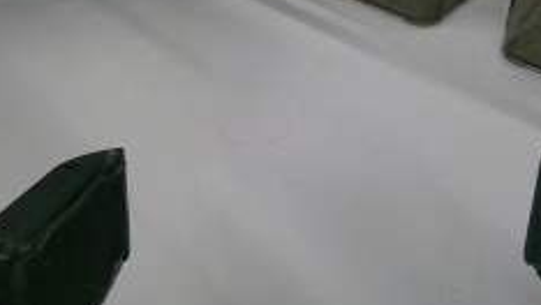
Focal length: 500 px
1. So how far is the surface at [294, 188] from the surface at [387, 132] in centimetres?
approximately 4.4 cm
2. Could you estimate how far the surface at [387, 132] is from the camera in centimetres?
approximately 19.8 cm
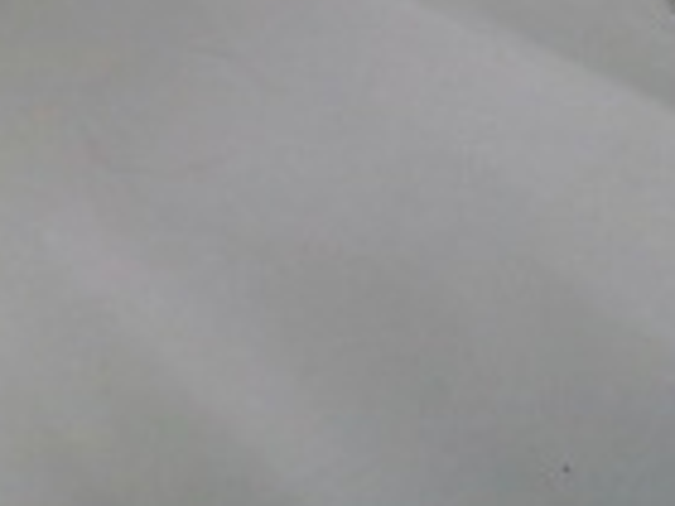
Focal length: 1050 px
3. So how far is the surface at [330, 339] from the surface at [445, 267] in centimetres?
approximately 2.5 cm
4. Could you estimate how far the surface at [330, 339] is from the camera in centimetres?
approximately 18.0 cm
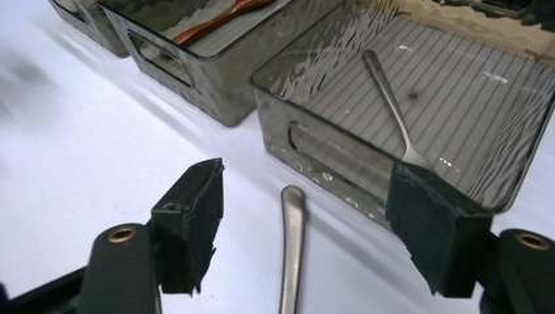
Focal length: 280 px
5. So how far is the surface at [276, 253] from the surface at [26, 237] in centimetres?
approximately 19.5 cm
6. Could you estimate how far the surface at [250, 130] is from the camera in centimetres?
approximately 25.3 cm
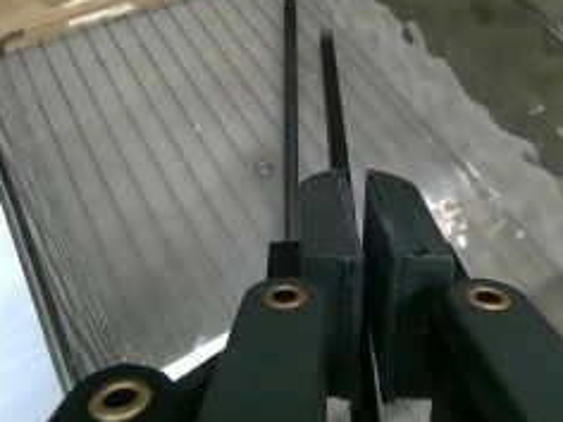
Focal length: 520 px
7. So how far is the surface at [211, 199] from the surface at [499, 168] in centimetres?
approximately 11.7 cm
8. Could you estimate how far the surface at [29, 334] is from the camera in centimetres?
approximately 17.8 cm
